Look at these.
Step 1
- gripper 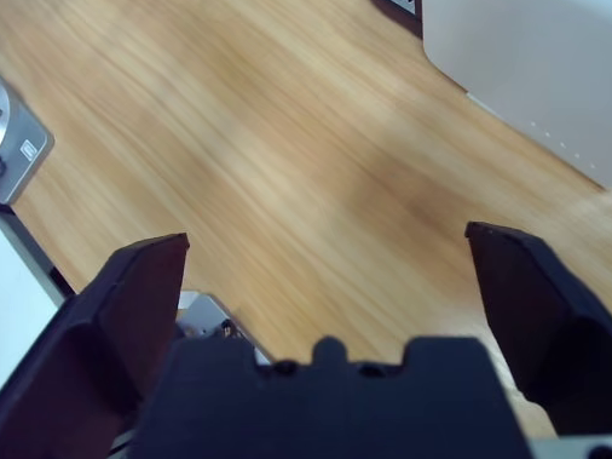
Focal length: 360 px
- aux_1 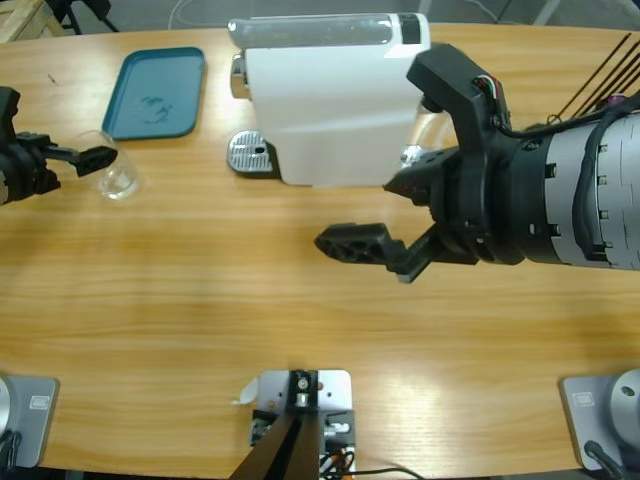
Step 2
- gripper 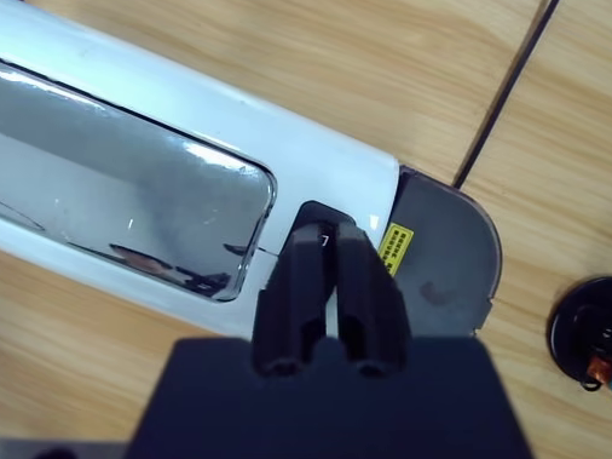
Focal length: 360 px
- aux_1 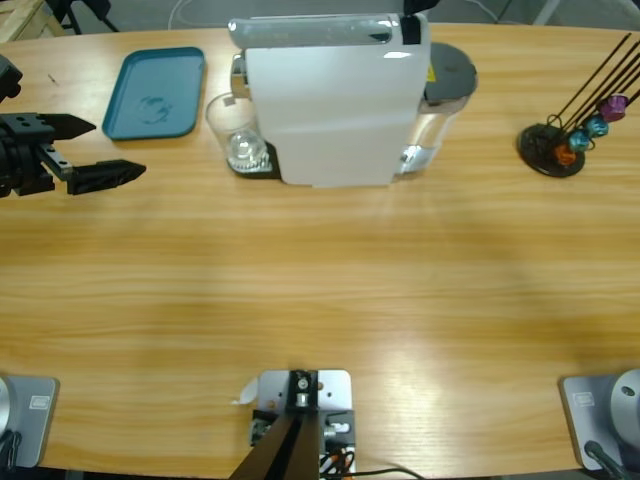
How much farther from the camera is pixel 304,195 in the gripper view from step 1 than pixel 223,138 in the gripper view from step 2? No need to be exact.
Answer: 8 inches
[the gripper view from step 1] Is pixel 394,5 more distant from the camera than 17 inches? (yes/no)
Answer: no
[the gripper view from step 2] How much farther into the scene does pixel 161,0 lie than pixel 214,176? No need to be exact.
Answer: 8 inches
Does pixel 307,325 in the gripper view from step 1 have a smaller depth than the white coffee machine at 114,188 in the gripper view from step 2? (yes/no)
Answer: no
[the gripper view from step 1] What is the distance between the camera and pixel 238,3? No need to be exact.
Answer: 14 inches
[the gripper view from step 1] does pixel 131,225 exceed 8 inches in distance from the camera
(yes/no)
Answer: yes
